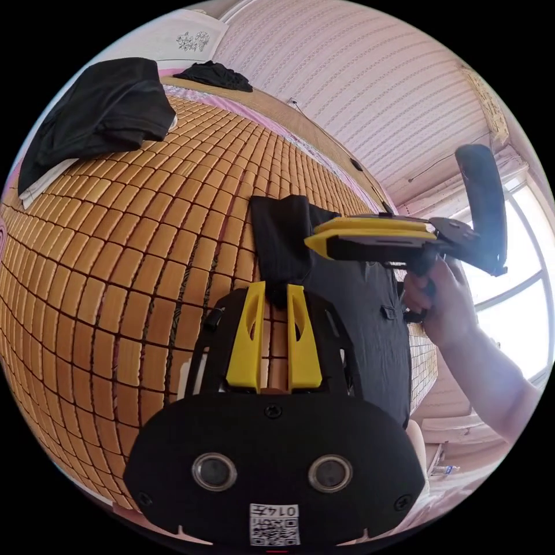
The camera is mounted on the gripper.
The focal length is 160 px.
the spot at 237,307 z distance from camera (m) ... 0.09
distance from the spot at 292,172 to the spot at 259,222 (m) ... 0.23
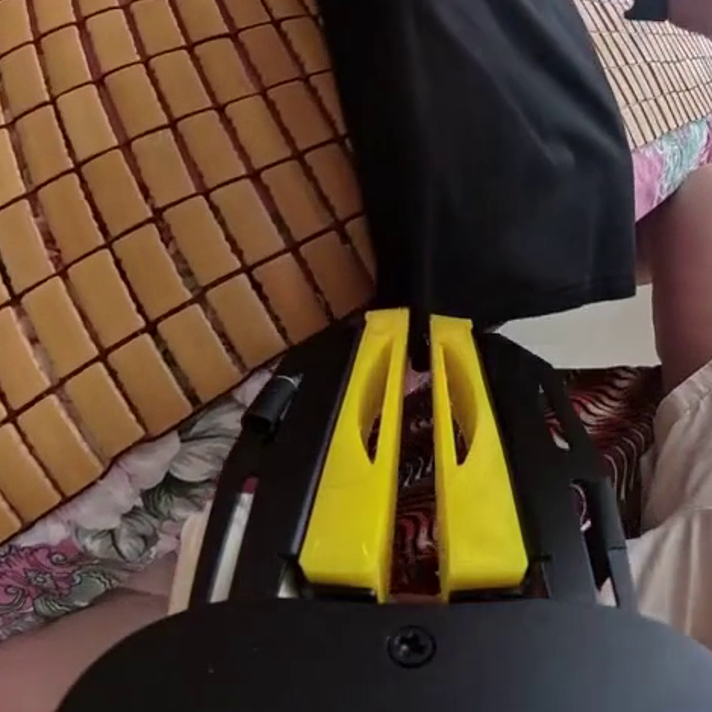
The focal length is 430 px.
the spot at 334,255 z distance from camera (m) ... 0.20
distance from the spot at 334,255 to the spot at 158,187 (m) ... 0.09
